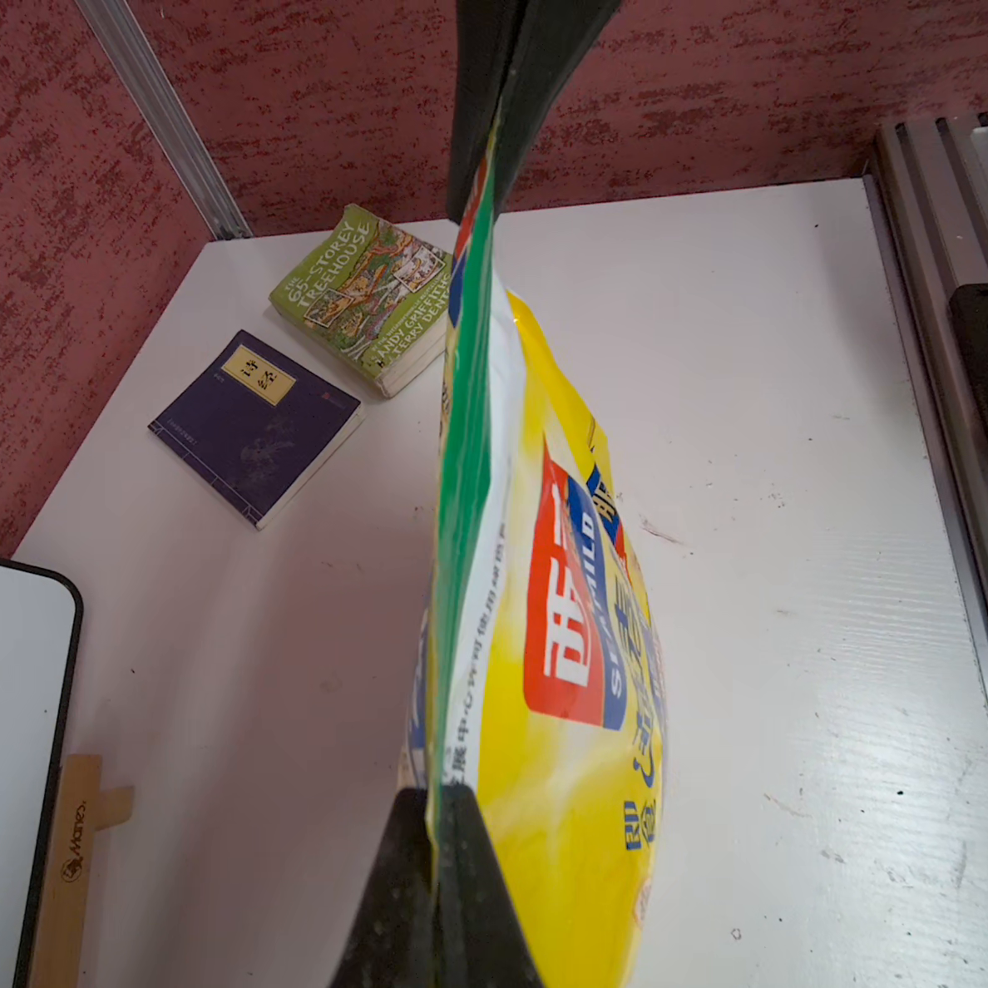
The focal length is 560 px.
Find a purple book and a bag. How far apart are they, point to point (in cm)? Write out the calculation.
Purple book: at (259, 424), depth ≈ 50.3 cm
Bag: at (557, 604), depth ≈ 13.4 cm
Gap in the image plane ≈ 20.4 cm
Depth gap = 50.3 − 13.4 = 36.9 cm
Distance = √(gap in the image plane² + depth gap²) = √(20.4² + 36.9²) = 42.2 cm
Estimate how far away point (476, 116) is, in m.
0.126
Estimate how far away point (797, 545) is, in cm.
34.4
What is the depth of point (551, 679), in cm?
12.9
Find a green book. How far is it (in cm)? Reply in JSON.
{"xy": [366, 294], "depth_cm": 52.9}
